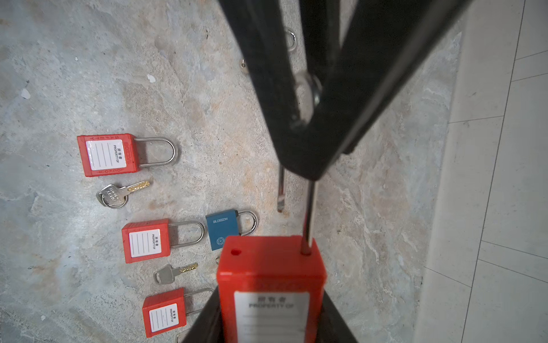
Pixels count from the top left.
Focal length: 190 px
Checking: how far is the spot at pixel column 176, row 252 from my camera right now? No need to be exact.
25 cm

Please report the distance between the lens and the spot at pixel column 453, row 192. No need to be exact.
44 cm

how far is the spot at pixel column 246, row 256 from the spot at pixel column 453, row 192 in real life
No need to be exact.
58 cm

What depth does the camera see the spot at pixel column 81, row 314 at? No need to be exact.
22 cm

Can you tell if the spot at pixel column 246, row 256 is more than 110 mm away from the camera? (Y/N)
N

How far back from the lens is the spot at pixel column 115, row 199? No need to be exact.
22 cm

